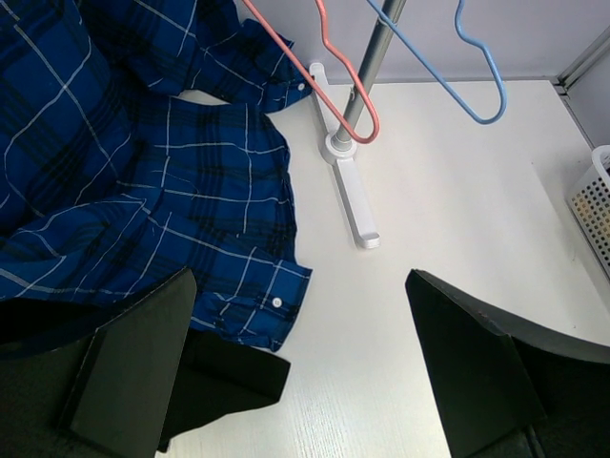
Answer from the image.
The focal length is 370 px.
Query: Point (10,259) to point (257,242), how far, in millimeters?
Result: 323
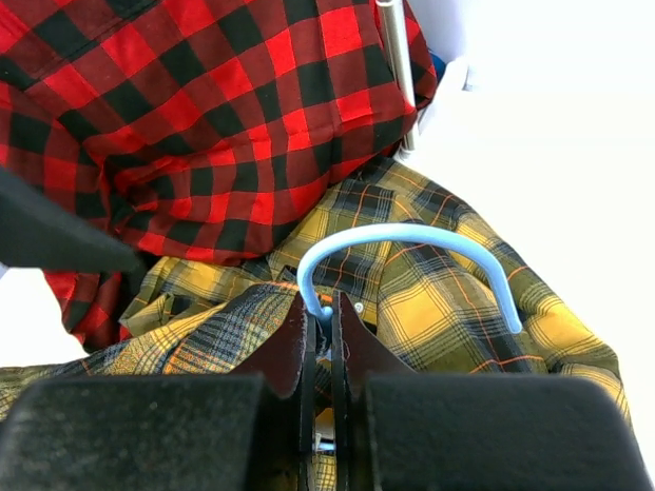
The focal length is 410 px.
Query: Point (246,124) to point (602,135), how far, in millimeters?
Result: 471
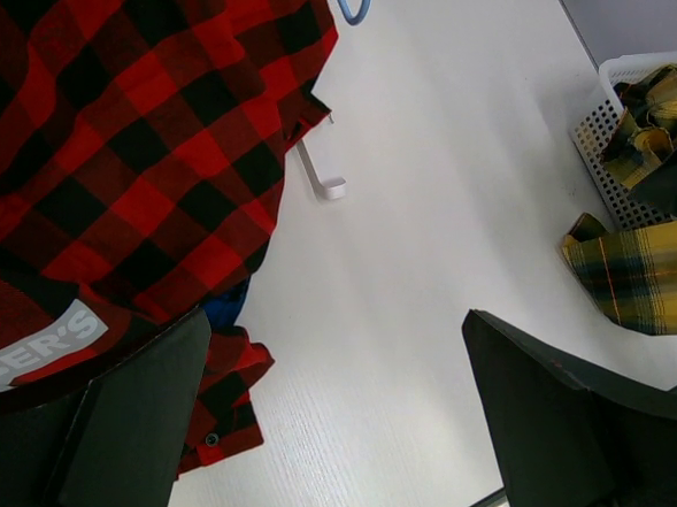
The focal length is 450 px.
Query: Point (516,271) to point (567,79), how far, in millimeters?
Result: 369
